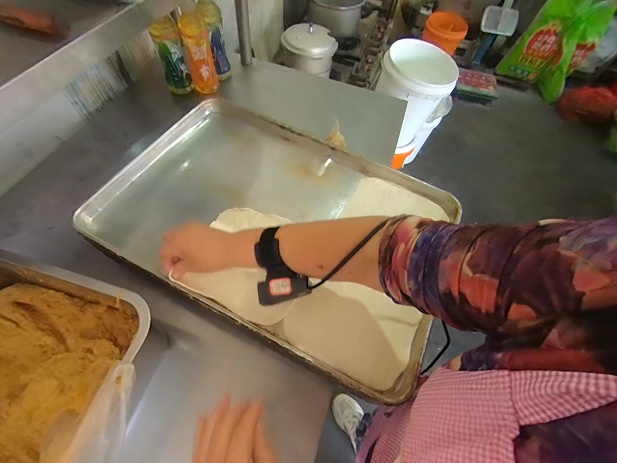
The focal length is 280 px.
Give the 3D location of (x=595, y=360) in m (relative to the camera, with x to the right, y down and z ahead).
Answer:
(0.167, 0.075, 0.164)

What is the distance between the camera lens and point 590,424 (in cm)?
16.3

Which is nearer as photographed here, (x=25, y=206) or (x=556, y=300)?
(x=556, y=300)

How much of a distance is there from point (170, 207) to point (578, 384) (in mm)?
576

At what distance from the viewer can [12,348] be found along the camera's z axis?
1.425ft

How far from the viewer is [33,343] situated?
0.44 m

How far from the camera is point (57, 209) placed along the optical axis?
60.9 cm

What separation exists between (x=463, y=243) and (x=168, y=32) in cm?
81.2

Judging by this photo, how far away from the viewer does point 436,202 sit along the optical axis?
0.58 m

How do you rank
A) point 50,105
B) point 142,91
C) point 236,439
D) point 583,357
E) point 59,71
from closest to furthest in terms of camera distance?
1. point 583,357
2. point 236,439
3. point 59,71
4. point 50,105
5. point 142,91

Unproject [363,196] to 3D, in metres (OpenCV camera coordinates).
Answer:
(0.113, -0.072, 0.576)

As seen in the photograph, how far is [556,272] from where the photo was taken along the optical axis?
0.19m

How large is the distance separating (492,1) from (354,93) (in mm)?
1852

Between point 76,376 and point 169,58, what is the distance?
29.00 inches

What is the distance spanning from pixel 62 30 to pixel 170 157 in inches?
9.16

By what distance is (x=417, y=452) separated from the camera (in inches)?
9.83

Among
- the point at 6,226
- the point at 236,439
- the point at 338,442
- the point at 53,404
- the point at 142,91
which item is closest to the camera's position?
the point at 236,439

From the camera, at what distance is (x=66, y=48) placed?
0.41 meters

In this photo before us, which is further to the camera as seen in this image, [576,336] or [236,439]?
[236,439]

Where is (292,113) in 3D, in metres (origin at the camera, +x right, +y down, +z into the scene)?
(-0.055, -0.404, 0.970)

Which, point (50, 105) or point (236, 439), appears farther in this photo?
point (50, 105)

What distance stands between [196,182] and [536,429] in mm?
576

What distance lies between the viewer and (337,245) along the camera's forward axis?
0.35 m
